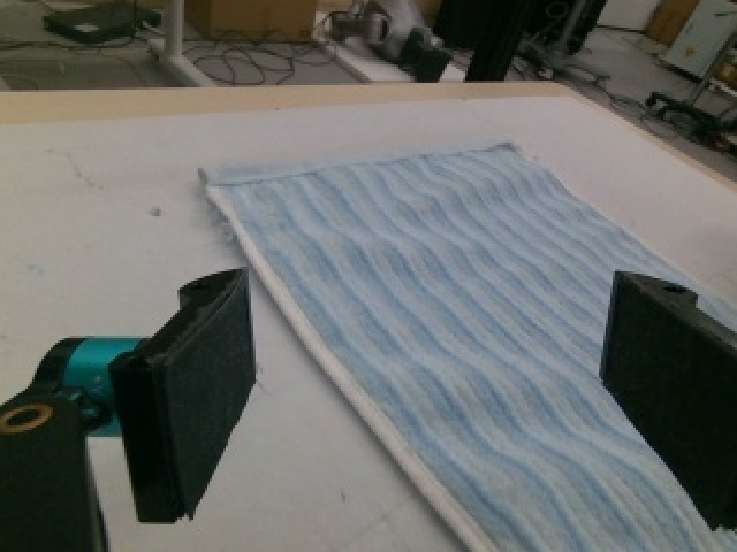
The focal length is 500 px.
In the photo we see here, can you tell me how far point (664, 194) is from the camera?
1.405ft

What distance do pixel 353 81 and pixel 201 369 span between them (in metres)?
2.33

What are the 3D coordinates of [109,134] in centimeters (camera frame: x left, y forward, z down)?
(14.4, 28.0, -7.9)

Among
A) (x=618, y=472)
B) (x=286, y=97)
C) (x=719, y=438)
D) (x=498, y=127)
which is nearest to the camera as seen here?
(x=719, y=438)

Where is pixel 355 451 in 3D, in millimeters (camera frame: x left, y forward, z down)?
(4, 173, 61)

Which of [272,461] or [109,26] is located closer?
[272,461]

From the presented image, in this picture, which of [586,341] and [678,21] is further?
[678,21]

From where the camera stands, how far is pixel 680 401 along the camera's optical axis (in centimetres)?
7.7

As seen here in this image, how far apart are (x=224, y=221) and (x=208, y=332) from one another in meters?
0.18

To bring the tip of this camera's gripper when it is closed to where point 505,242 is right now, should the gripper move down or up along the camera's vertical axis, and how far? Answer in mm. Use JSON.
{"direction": "up", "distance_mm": 28}

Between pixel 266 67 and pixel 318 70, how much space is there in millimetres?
247

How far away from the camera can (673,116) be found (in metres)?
3.18

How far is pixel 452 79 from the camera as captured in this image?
2377 mm

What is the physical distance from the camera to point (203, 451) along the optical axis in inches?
3.07

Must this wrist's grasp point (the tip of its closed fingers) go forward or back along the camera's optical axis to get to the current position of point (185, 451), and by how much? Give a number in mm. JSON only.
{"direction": "back", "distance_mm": 41}

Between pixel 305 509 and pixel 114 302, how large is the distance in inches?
4.26

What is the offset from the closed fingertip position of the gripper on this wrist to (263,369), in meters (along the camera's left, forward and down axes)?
(0.052, 0.076, 0.028)

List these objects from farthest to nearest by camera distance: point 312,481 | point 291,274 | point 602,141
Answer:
point 602,141, point 291,274, point 312,481

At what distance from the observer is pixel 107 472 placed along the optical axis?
0.483ft

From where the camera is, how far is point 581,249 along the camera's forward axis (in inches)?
12.48

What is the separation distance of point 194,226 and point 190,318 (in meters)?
0.17

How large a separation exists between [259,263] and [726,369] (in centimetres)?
19.3

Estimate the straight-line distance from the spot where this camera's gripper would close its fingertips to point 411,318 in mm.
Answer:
117

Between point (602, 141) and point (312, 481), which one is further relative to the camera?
point (602, 141)

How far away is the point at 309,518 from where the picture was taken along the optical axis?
152 millimetres

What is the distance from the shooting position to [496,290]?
0.861 ft

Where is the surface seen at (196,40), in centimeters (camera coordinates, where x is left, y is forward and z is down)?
(72.5, 212.1, -99.9)
